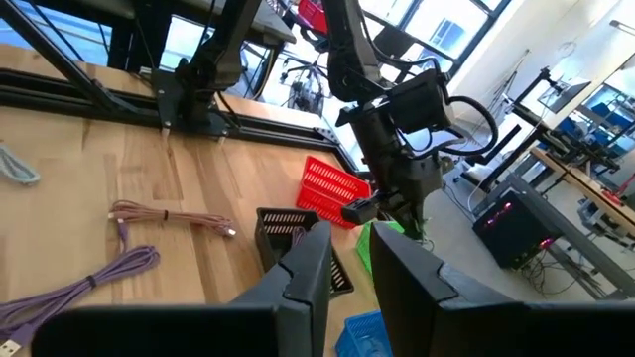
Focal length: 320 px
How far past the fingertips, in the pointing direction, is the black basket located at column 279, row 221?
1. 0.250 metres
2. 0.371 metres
2
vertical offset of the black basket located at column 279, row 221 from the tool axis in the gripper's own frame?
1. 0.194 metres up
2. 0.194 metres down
2
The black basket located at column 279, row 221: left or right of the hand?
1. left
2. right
1
